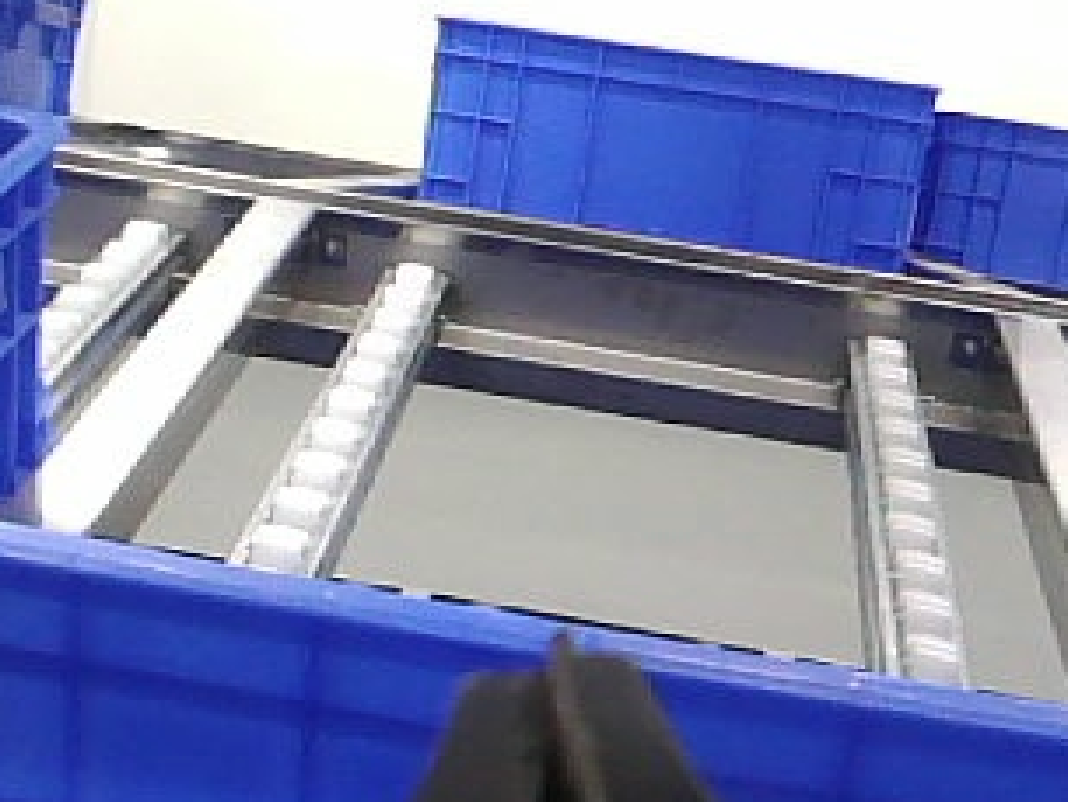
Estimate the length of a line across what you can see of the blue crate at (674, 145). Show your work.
Physical span ≈ 42.7 cm
Opposite edges: (432, 109), (920, 181)
Span in the image = √((920 − 432)² + (181 − 109)²) = 493 px
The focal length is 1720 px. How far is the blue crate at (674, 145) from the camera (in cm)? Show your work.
Depth = focal length × physical span ÷ span in the image = 1720 × 42.7 ÷ 493 = 149.0 cm
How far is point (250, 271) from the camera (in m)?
1.018
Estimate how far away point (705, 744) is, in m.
0.445
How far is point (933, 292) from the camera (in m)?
1.133
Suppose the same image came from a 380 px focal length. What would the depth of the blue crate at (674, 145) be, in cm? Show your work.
Depth = focal length × physical span ÷ span in the image = 380 × 42.7 ÷ 493 = 32.9 cm
